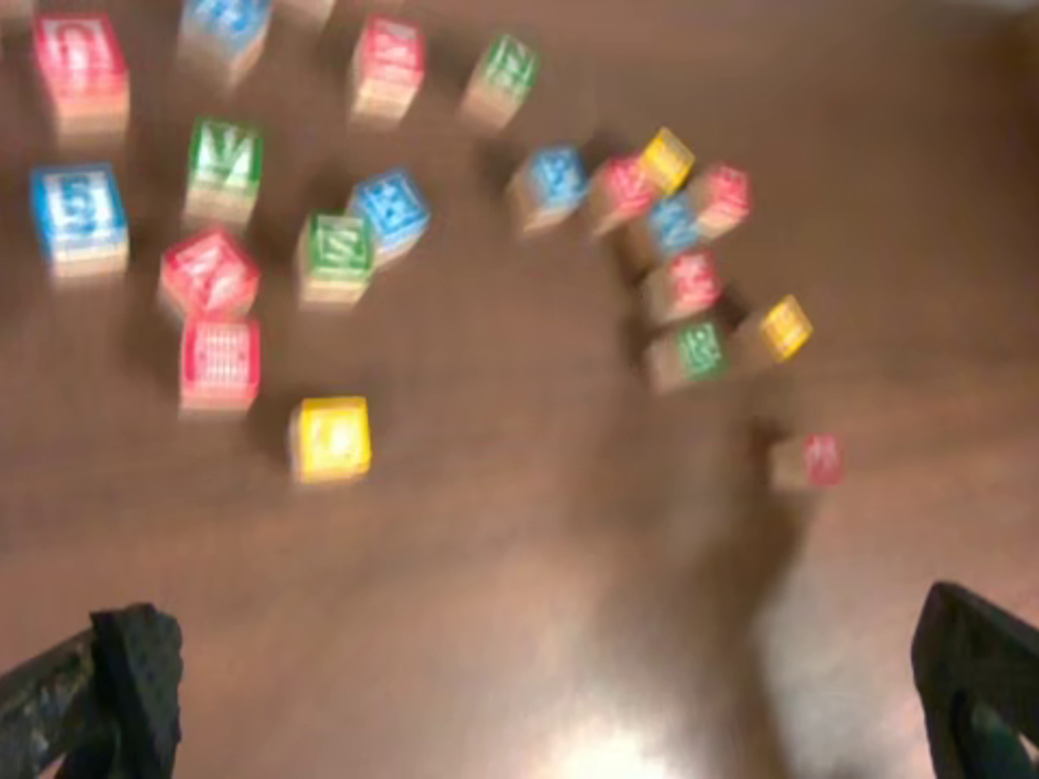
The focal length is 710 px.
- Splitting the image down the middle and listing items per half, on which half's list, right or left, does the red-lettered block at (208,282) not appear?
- right
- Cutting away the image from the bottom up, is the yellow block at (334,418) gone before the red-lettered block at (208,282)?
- yes
